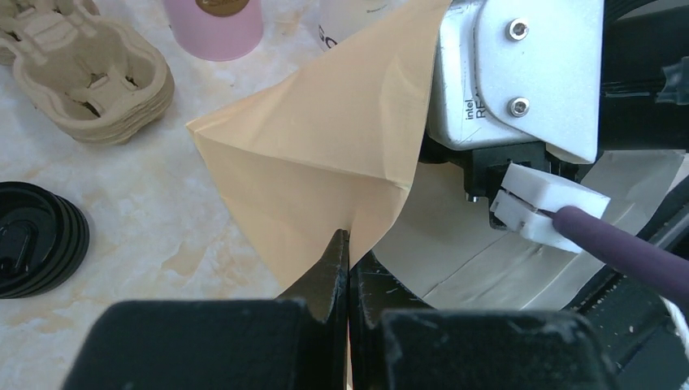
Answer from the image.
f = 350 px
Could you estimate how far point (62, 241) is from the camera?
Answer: approximately 10.9 inches
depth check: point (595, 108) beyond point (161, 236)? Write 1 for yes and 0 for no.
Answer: 0
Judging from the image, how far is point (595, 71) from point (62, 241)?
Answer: approximately 13.9 inches
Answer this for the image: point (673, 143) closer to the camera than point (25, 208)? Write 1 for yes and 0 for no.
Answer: 1
